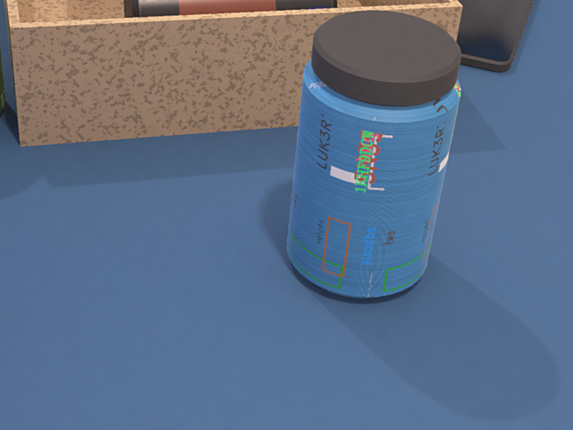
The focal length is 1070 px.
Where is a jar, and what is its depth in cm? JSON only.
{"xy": [372, 151], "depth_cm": 46.9}
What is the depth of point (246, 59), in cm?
61.4
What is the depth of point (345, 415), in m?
0.46
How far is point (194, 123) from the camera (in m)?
0.63
